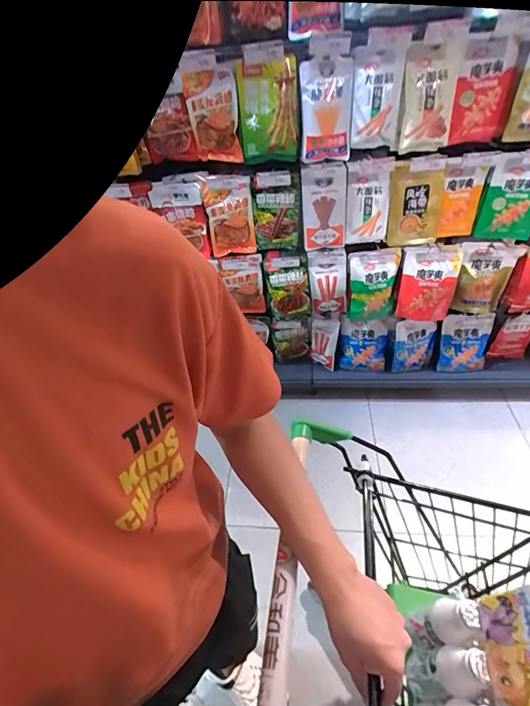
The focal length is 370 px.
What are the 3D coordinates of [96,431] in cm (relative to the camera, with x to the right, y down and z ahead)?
(-10.2, 4.7, 22.5)

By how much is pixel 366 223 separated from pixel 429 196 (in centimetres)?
20.9

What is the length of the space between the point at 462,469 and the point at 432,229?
3.023ft

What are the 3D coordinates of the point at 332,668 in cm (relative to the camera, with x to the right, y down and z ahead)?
(18.8, 88.1, 103.7)

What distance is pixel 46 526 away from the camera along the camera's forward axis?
0.221 m

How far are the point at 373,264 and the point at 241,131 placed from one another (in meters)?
0.624

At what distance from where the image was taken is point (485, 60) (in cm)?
101.3

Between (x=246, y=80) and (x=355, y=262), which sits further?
(x=355, y=262)

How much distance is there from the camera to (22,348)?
0.608 feet

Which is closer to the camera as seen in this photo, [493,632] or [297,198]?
[493,632]

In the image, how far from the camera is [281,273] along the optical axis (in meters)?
1.407

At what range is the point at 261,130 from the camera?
112.7 centimetres

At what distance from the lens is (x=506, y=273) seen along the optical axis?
1.367 metres

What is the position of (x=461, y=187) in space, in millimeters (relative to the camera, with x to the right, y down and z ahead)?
(642, -541, 1217)

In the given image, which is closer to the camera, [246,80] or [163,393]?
[163,393]

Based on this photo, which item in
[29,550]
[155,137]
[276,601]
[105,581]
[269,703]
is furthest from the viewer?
[155,137]

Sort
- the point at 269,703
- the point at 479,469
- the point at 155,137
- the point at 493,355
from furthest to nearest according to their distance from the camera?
the point at 493,355
the point at 479,469
the point at 155,137
the point at 269,703

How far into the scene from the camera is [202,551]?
0.411 m

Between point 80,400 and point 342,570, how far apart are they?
33.7 cm

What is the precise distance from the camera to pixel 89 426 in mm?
221

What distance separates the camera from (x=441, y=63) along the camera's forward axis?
3.318 ft

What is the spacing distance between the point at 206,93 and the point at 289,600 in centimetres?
126.2

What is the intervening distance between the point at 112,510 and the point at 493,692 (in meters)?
0.439
